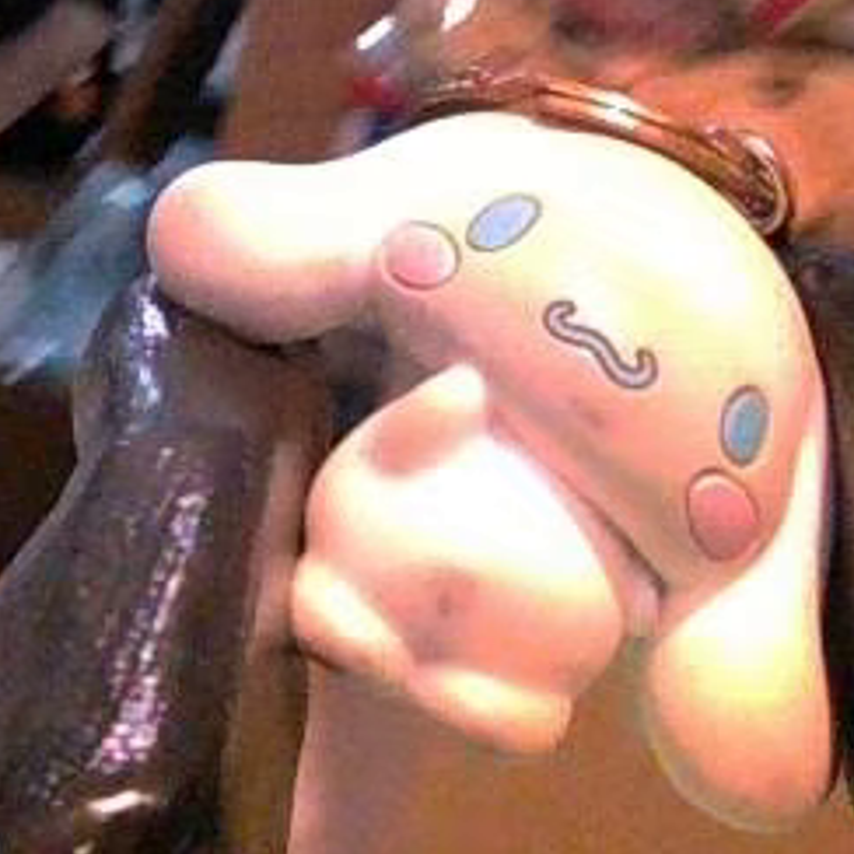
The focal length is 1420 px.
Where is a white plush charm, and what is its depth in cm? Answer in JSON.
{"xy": [596, 474], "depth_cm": 7.8}
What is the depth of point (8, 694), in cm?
6.0
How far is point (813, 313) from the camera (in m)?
0.088
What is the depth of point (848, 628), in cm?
8.1
